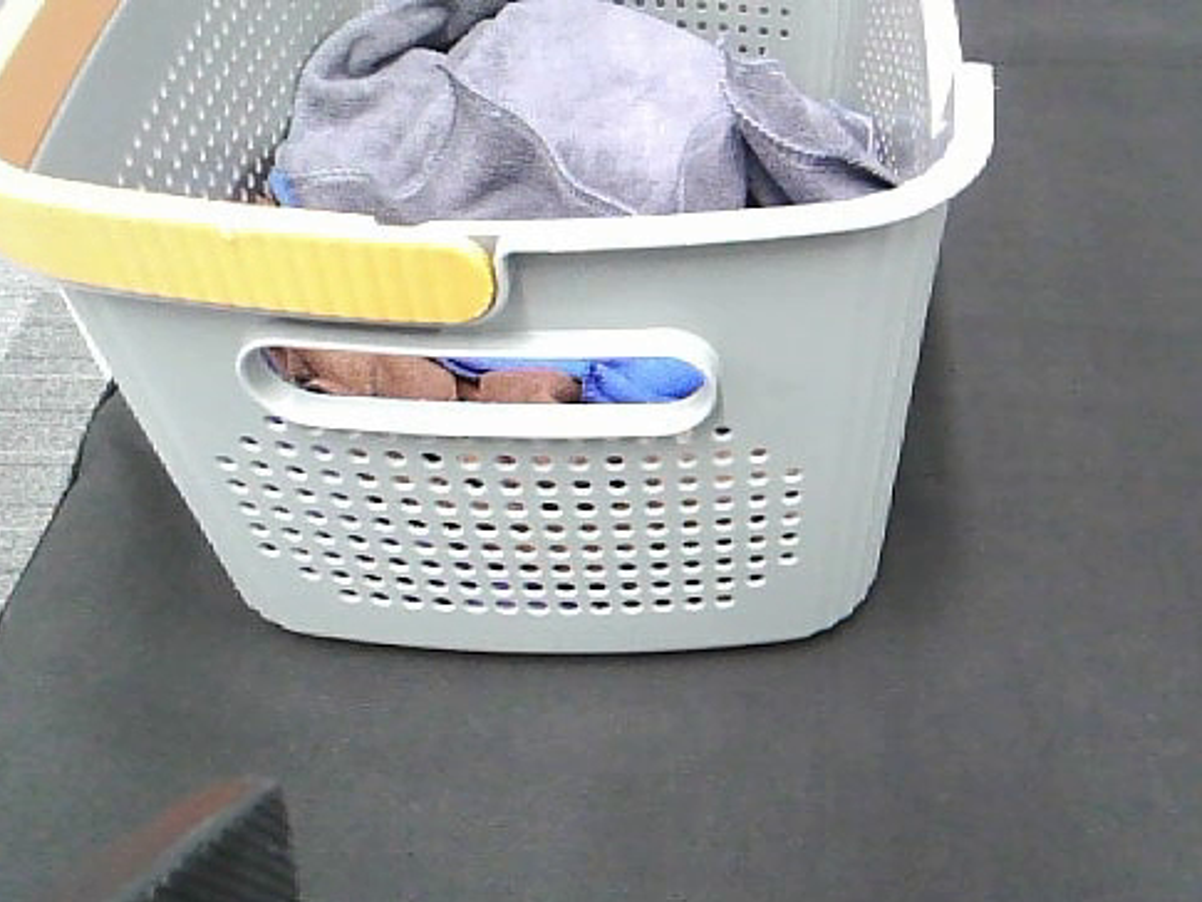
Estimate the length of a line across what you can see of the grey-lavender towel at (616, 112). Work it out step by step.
Real span ~ 23.8 cm
Edges: (291, 112), (856, 112)
Apparent span = 856 - 291 = 565 px
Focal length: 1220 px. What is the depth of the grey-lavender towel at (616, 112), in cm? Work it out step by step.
Distance from the camera = focal length * real span / apparent span = 1220 * 23.8 / 565 = 51.4 cm
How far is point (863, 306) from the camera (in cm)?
31.0
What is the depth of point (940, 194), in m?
0.291
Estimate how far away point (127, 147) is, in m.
0.376
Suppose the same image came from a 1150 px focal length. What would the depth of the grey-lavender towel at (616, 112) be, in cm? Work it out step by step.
Distance from the camera = focal length * real span / apparent span = 1150 * 23.8 / 565 = 48.4 cm
